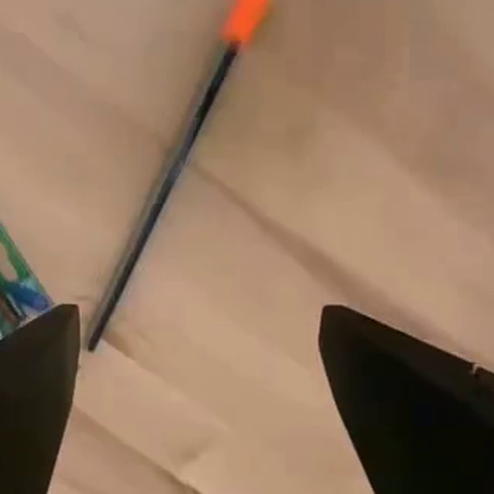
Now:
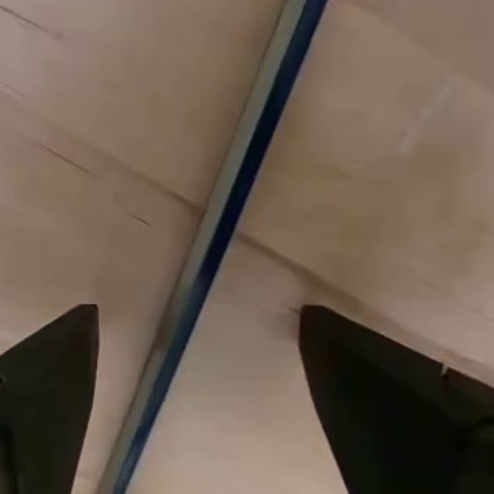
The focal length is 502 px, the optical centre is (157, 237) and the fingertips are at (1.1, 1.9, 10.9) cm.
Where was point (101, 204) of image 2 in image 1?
[119, 147]
